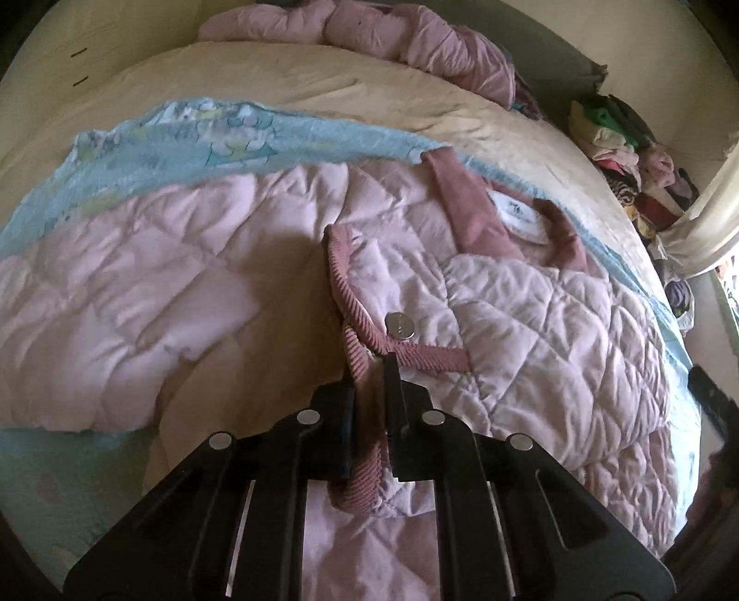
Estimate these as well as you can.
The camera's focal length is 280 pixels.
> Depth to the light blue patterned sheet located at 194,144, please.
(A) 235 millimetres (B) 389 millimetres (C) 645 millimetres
A
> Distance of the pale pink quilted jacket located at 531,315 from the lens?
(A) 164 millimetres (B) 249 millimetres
A
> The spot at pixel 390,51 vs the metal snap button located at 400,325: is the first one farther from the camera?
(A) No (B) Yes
B
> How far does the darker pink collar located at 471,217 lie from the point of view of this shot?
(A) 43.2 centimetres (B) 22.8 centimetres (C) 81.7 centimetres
B
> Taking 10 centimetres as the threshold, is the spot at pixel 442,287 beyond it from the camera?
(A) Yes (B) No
A
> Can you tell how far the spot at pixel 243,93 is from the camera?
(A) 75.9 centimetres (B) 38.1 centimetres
B
